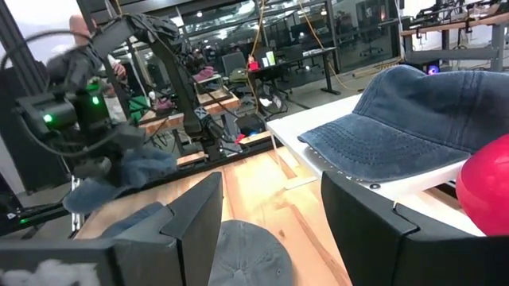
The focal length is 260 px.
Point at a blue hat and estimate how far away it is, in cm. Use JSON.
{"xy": [425, 118], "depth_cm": 24.7}
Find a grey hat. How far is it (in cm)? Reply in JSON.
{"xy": [251, 258], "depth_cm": 36.5}
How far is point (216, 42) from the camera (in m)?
4.98
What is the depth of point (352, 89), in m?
4.57
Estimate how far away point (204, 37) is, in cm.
496.7
